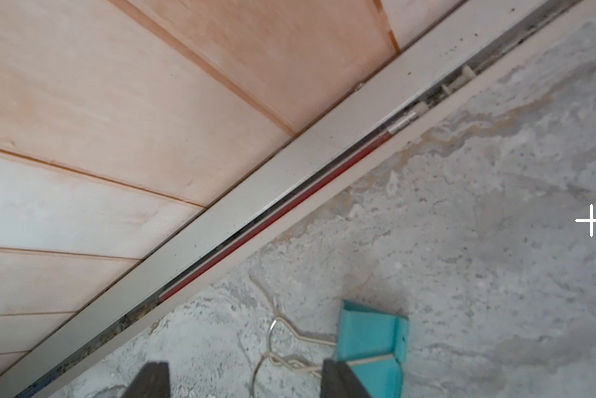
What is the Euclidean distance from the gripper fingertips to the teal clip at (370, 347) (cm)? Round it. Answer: roughly 6 cm
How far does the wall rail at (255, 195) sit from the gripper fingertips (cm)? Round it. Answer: The gap is 11 cm.
